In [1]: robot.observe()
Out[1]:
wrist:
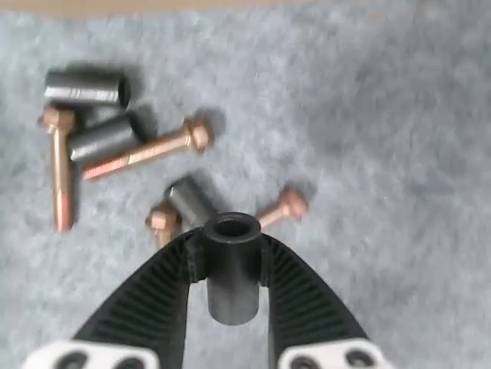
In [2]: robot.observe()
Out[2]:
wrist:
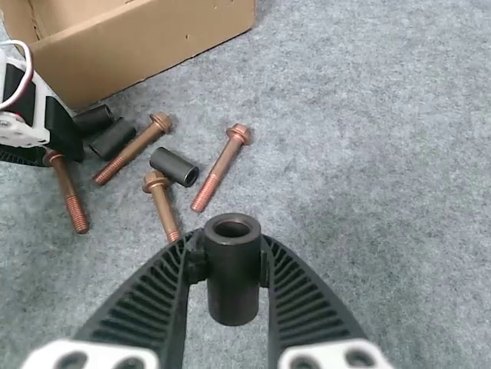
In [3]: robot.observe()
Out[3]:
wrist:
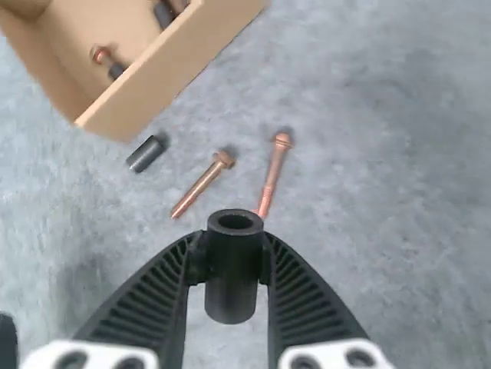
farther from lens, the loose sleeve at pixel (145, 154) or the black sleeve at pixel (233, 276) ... the loose sleeve
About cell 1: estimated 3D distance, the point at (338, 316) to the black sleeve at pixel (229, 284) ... 4.2 centimeters
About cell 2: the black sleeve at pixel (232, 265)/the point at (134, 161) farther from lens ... the point at (134, 161)
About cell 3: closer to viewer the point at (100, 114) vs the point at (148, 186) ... the point at (100, 114)
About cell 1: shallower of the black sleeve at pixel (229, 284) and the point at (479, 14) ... the black sleeve at pixel (229, 284)
